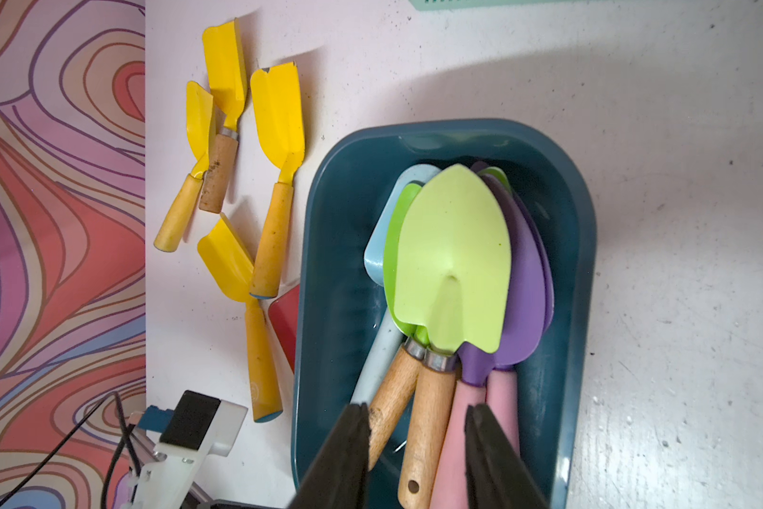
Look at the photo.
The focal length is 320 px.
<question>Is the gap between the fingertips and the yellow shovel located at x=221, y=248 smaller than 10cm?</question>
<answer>No</answer>
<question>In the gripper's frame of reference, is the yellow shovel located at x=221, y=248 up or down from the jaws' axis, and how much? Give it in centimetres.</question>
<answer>Down by 8.1cm</answer>
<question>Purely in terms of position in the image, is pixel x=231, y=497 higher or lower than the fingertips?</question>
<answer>Lower</answer>
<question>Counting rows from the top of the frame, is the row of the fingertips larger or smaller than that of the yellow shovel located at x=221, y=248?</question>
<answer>Larger</answer>
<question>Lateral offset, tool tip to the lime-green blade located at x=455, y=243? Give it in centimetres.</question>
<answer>Right by 1.7cm</answer>
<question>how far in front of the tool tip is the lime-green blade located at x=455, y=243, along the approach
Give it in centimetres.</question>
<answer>Around 10.1cm</answer>
